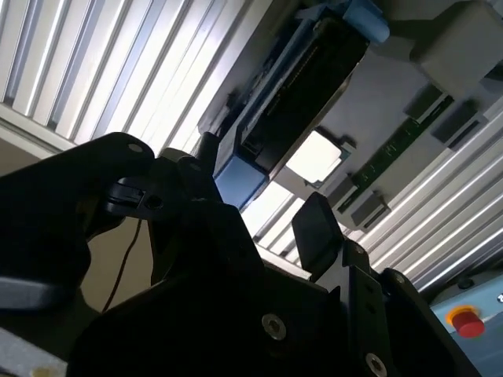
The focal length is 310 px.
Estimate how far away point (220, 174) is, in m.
0.142
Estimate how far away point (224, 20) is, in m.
0.249
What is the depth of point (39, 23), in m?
0.252
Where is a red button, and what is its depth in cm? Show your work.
Position in the image: (468, 325)
Opposite edges: (457, 331), (478, 318)
Apparent size = sqrt((478 - 457)**2 + (331 - 318)**2) = 25 px
Actual size ~ 2.7 cm
Depth = focal length * actual size / apparent size = 310 * 2.7 / 25 = 33.5 cm
